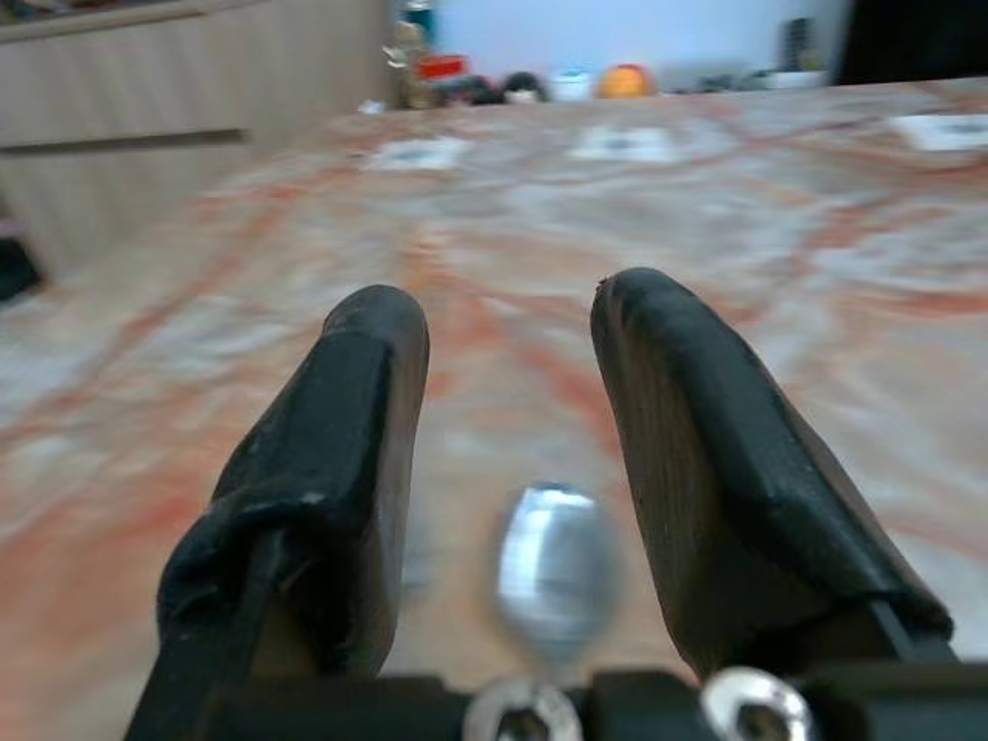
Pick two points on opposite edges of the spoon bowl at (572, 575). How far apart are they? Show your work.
Real size ≈ 3.6 cm
Edges: (497, 569), (617, 579)
Apparent size = √((617 - 497)² + (579 - 569)²) = 120 px
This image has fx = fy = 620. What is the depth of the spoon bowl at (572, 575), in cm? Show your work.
Depth = focal length · real size / apparent size = 620 · 3.6 / 120 = 18.6 cm
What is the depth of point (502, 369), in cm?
28.5
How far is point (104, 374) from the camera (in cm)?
32.6
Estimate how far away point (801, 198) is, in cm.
41.2
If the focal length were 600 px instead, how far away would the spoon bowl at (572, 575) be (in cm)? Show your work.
Depth = focal length · real size / apparent size = 600 · 3.6 / 120 = 18.0 cm
